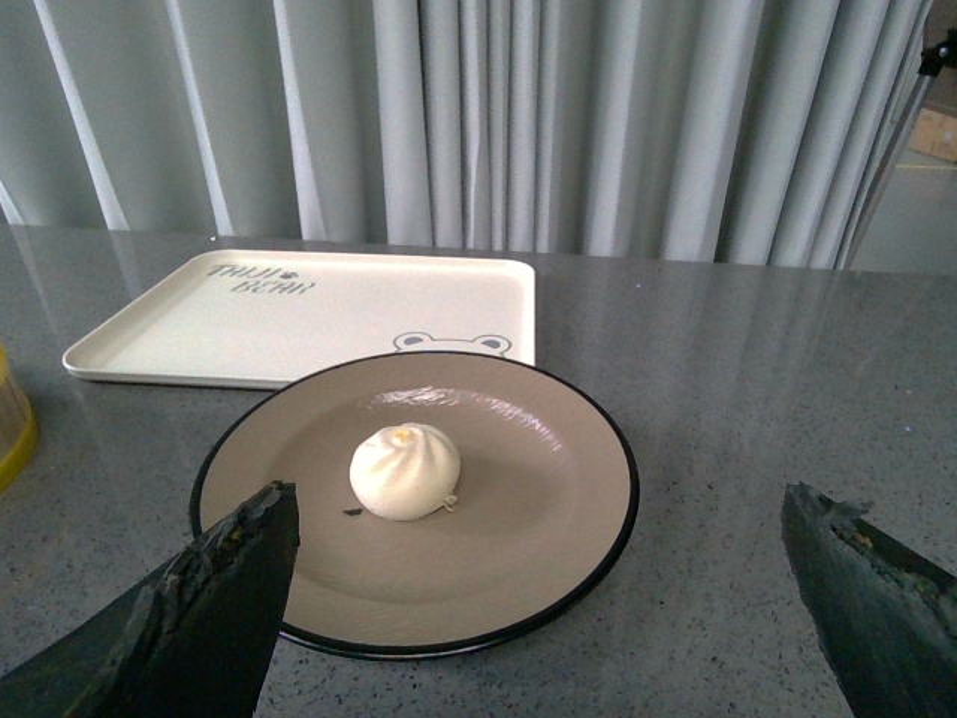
Q1. Estimate the camera's range to the beige black-rimmed round plate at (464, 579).
A1. 28.4 centimeters.

Q2. How far laterally do the gripper fingers have to travel to be aligned with the beige black-rimmed round plate?
A2. 1.5 centimeters left.

